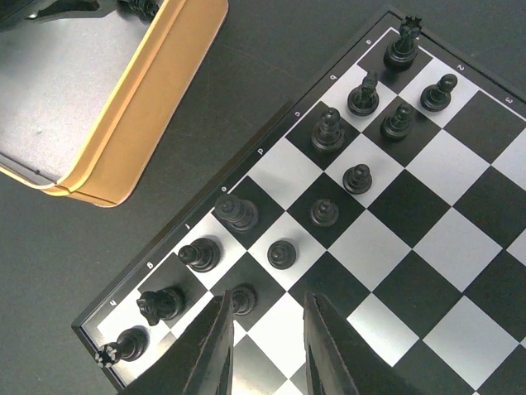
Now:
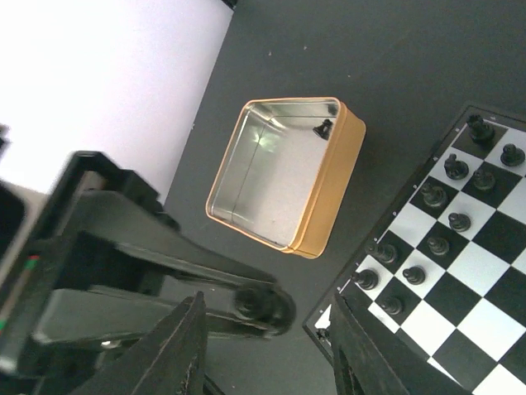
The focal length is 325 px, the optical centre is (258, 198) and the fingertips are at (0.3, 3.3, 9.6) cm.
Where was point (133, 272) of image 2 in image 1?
out of view
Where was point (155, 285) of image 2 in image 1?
out of view
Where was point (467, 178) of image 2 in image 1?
[373, 116]
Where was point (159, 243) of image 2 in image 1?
out of view
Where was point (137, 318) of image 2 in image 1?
out of view
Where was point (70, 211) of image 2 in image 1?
out of view
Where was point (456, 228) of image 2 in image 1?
[352, 187]
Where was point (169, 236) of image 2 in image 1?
out of view
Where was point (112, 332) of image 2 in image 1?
out of view
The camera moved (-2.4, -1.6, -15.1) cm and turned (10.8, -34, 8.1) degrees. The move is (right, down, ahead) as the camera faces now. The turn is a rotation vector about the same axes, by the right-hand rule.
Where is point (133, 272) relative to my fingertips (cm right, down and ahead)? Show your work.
Same point in image 1: out of view, so can't triangulate
Depth by eye: about 15.0 cm
Right of the camera = (x - centre x) * depth / focal length = (133 - 258) * 15.0 / 325 = -5.8 cm
Down from the camera = (y - centre y) * depth / focal length = (272 - 198) * 15.0 / 325 = 3.4 cm
From the fingertips = (right, down, depth) - fingertips = (-5.8, 3.4, 15.0) - (0.3, 3.3, 9.6) = (-6.1, 0.1, 5.4) cm
Is that point where the fingertips would close? no
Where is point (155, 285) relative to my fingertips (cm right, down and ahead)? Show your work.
Same point in image 1: out of view, so can't triangulate
Depth by eye: about 16.6 cm
Right of the camera = (x - centre x) * depth / focal length = (155 - 258) * 16.6 / 325 = -5.3 cm
Down from the camera = (y - centre y) * depth / focal length = (285 - 198) * 16.6 / 325 = 4.4 cm
From the fingertips = (right, down, depth) - fingertips = (-5.3, 4.4, 16.6) - (0.3, 3.3, 9.6) = (-5.6, 1.1, 7.0) cm
Is that point where the fingertips would close? no
